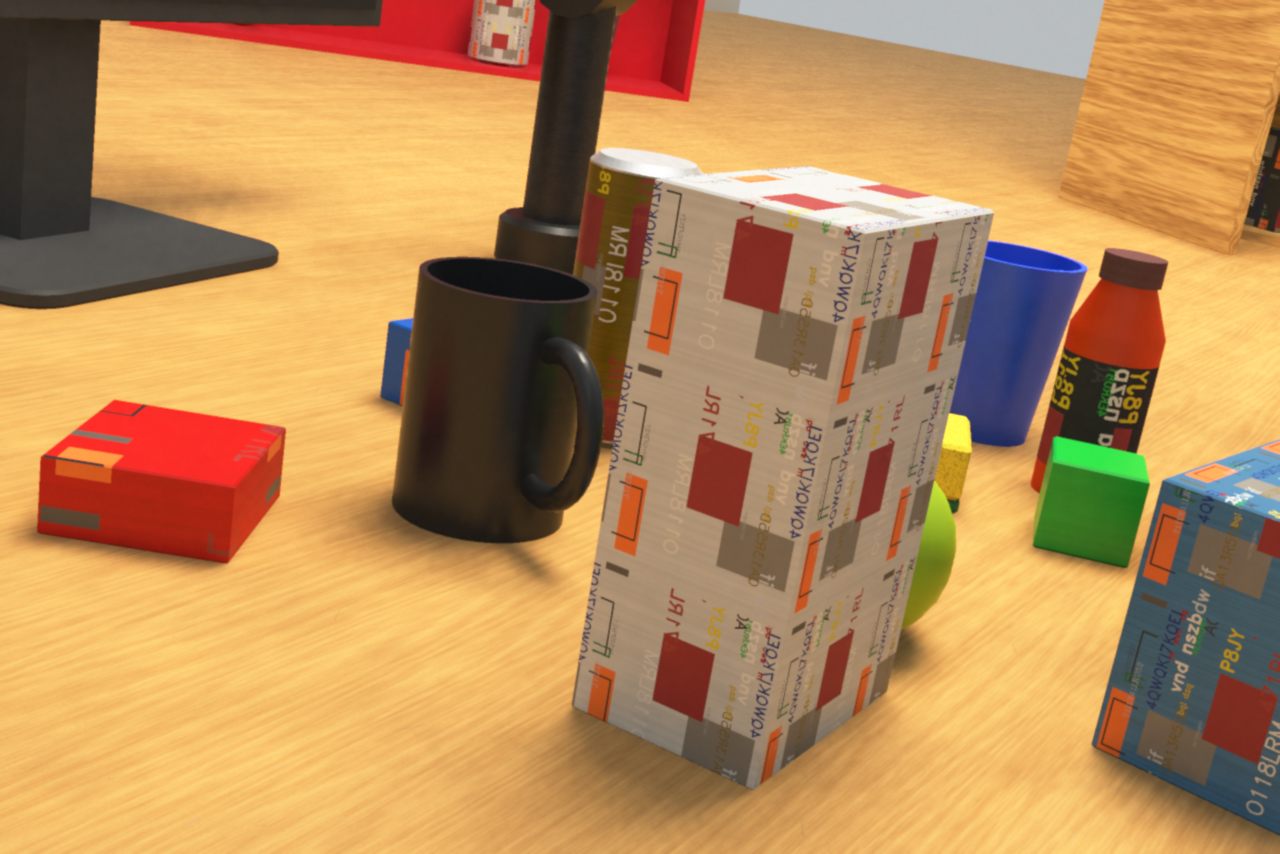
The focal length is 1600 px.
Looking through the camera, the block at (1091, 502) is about 27.5 in away.
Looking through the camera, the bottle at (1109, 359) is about 29.8 in away.
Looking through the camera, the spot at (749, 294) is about 17.3 in away.
